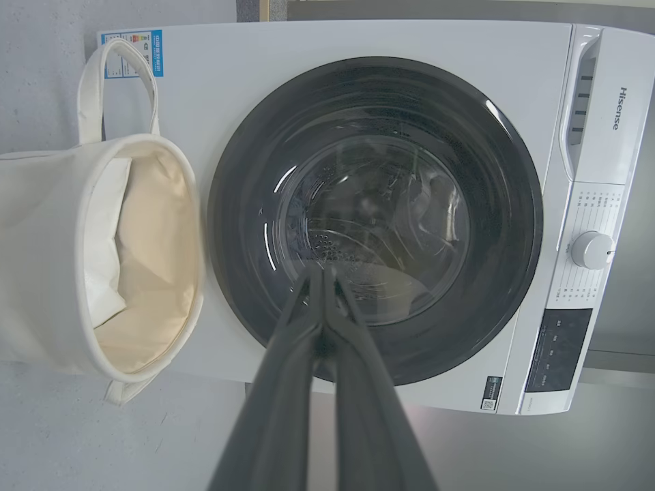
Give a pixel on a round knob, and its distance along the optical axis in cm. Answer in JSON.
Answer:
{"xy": [591, 248], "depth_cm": 45.8}

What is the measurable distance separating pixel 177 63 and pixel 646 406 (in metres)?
2.180

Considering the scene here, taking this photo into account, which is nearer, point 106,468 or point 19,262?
point 19,262

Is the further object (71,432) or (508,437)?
(508,437)

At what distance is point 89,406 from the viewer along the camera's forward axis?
1.984 feet

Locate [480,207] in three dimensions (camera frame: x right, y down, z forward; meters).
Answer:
(0.216, -0.053, 0.467)

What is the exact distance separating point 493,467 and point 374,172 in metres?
1.820

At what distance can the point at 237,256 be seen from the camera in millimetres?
521

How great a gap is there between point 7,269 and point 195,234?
24.4 cm

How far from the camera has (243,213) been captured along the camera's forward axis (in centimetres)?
51.1

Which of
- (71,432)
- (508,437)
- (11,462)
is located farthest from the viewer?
(508,437)

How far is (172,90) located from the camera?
513 mm

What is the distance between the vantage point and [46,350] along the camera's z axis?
1.152 ft

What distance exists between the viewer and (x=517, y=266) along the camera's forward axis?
0.460 meters

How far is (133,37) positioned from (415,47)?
1.410 ft

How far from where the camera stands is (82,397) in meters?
0.590

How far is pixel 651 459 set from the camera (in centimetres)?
150.2

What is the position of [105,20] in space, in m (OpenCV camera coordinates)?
(-0.395, -0.400, 0.567)
